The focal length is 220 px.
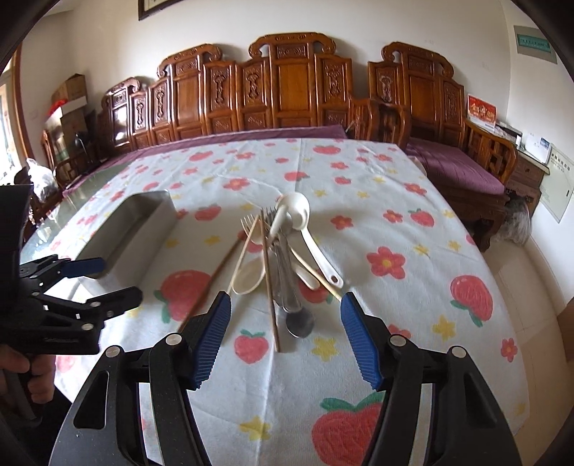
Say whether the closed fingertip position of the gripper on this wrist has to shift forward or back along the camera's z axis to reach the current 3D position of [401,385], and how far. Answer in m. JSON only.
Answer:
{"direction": "back", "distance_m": 0.078}

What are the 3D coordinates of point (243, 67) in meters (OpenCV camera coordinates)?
(-0.260, -1.075, 1.034)

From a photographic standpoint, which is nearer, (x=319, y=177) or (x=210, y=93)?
(x=319, y=177)

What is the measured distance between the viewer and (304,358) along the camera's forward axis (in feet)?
0.624

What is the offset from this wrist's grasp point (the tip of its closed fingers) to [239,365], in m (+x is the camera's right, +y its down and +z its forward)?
(-0.045, 0.083, 0.057)

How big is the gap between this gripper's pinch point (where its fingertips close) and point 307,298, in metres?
0.117

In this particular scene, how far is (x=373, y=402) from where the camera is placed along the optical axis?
5.84 inches

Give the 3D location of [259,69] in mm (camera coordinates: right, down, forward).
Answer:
(-158, -1047, 1029)

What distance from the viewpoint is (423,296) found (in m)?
0.225

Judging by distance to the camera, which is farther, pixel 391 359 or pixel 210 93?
pixel 210 93

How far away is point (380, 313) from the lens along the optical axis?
0.218 metres

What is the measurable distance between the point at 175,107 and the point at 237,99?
471 millimetres

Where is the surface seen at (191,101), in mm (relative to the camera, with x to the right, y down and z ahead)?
(-628, -934, 1160)

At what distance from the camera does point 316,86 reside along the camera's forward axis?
104.8 centimetres

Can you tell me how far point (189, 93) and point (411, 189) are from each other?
1461 millimetres

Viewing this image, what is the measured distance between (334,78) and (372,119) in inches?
25.23

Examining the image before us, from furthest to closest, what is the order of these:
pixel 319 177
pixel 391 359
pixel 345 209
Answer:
1. pixel 319 177
2. pixel 345 209
3. pixel 391 359

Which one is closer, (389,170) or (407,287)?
(407,287)

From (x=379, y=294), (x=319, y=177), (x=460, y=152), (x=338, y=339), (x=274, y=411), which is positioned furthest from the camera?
(x=460, y=152)

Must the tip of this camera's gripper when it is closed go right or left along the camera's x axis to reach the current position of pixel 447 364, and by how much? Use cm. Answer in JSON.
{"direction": "right", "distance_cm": 5.9}

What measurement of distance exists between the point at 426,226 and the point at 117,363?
1.319ft

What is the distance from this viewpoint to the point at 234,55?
1006 millimetres

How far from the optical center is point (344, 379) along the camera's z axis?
0.170m

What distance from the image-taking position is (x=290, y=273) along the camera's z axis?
25.7cm

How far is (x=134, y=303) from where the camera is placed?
5.60 inches

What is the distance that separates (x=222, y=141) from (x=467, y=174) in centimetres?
122.3

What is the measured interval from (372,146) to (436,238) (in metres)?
0.434
